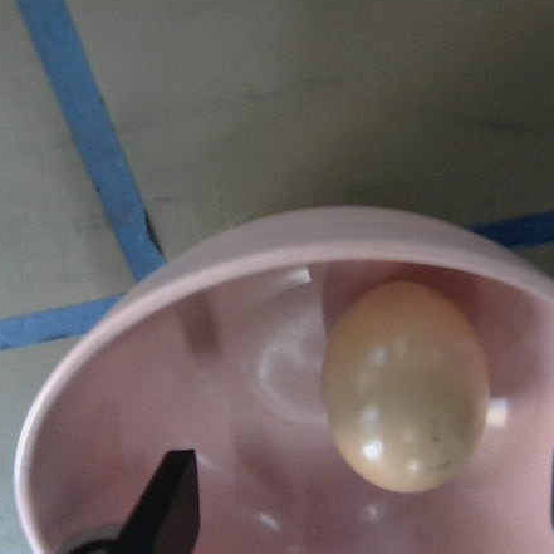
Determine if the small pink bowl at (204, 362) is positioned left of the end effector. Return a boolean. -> true
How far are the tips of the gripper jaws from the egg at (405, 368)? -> The gap is 3.9 centimetres.
